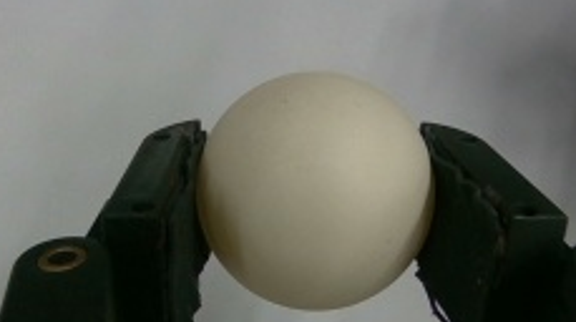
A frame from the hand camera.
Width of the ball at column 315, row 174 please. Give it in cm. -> roughly 3.5 cm
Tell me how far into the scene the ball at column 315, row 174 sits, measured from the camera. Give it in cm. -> The ball at column 315, row 174 sits about 7.2 cm away.
